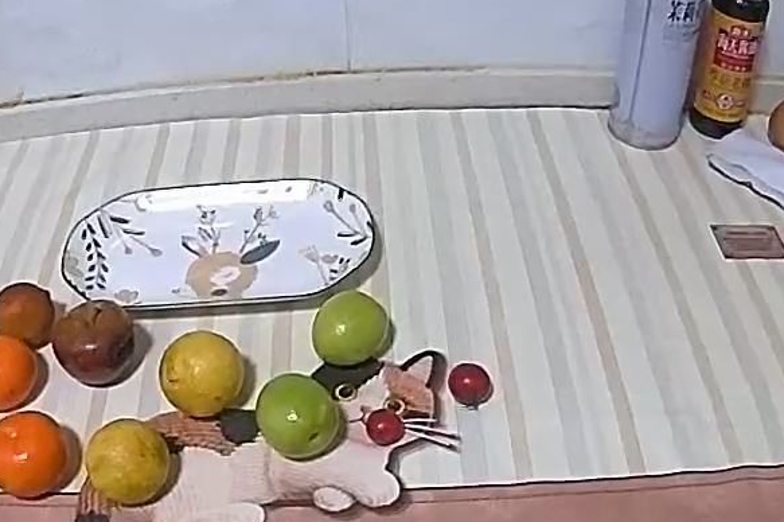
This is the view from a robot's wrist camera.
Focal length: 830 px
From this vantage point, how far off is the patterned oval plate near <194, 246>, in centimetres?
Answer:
74.5 centimetres
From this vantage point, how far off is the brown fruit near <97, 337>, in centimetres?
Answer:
62.0 centimetres
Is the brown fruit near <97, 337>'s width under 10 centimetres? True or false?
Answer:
True
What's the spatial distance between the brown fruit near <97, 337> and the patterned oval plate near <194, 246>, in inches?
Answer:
6.3 inches
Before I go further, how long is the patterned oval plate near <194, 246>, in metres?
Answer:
0.281 metres
